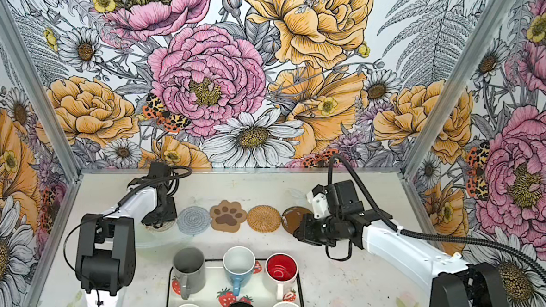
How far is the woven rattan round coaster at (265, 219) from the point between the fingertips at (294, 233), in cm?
19.2
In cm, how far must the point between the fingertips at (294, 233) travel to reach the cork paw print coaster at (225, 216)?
26.5
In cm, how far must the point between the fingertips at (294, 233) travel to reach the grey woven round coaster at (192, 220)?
33.5
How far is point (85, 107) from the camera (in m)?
1.096
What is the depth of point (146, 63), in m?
0.985
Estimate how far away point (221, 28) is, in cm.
92.0
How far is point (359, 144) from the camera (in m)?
1.216
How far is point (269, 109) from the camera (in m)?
1.101
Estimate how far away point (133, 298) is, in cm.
93.5
